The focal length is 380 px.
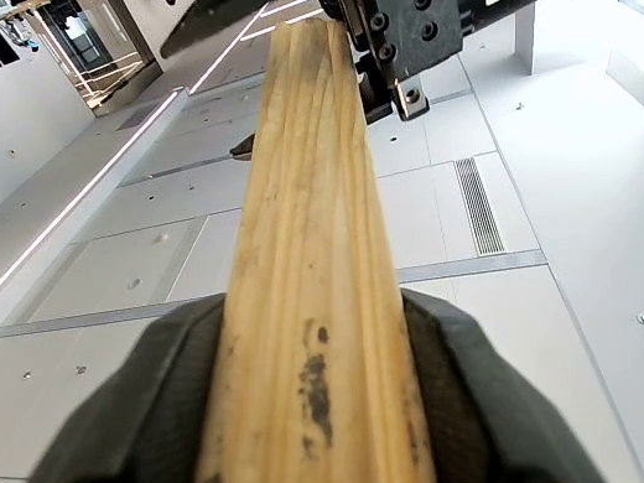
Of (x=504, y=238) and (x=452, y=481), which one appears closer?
(x=452, y=481)

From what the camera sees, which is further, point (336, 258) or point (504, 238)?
point (504, 238)

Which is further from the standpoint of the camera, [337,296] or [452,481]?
[337,296]

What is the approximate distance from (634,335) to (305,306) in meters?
1.241

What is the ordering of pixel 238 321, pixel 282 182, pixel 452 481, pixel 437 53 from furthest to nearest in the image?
pixel 437 53 → pixel 282 182 → pixel 238 321 → pixel 452 481

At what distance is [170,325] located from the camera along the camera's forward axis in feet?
0.246

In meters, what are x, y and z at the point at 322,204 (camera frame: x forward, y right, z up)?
(0.100, 0.000, 0.010)

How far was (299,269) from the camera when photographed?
3.43 inches

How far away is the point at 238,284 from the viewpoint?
3.43 inches

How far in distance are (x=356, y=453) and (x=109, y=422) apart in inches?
1.57

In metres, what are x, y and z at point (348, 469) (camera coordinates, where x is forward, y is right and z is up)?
(0.062, 0.004, -0.038)

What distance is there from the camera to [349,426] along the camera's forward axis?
0.065 m

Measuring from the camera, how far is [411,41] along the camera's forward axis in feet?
0.482

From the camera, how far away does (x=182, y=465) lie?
0.064m

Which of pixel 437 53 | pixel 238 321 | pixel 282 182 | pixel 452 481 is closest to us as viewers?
pixel 452 481

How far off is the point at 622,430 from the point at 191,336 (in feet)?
3.821

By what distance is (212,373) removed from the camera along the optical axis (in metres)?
0.075

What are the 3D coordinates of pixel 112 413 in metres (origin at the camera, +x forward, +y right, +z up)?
(0.060, -0.034, -0.027)

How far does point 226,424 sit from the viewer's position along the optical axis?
6.8 centimetres

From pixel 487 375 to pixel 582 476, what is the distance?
0.67 inches

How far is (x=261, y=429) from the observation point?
0.067 metres
